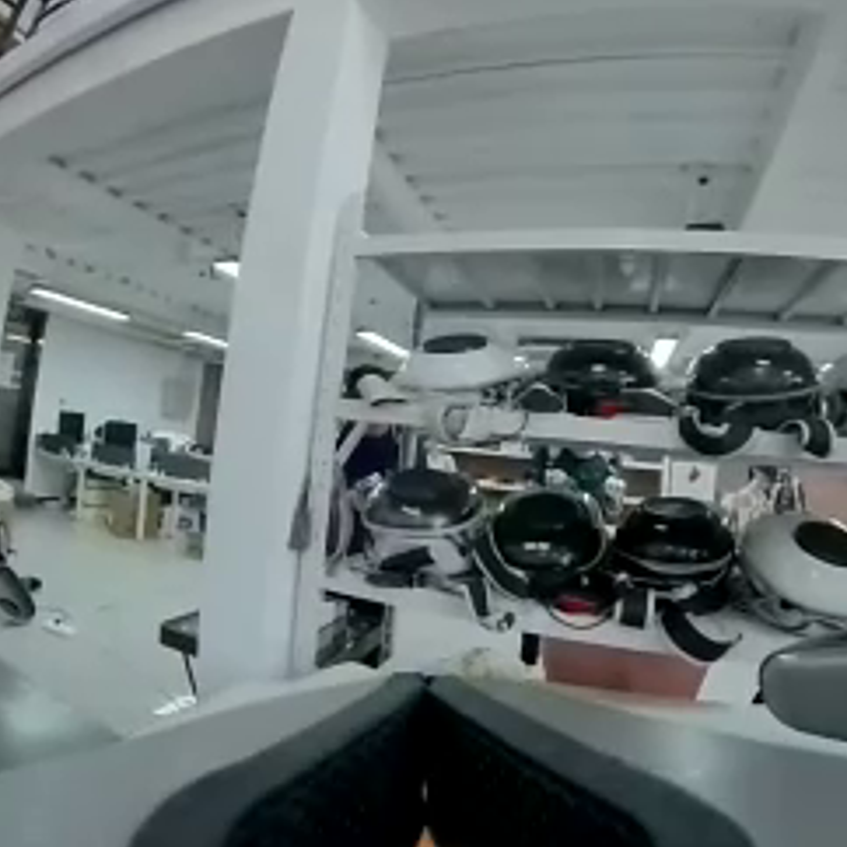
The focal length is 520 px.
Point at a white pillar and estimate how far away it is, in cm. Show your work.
Location: (285, 337)
Opposite edges: (228, 338), (342, 352)
Size in pixels = √((342 - 228)² + (352 - 338)²) = 115 px
True size ≈ 29.6 cm
Distance = focal length × true size / size in pixels = 520 × 29.6 / 115 = 133.8 cm
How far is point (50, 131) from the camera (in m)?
2.04
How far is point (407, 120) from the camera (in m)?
2.33
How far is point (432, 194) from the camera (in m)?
3.06
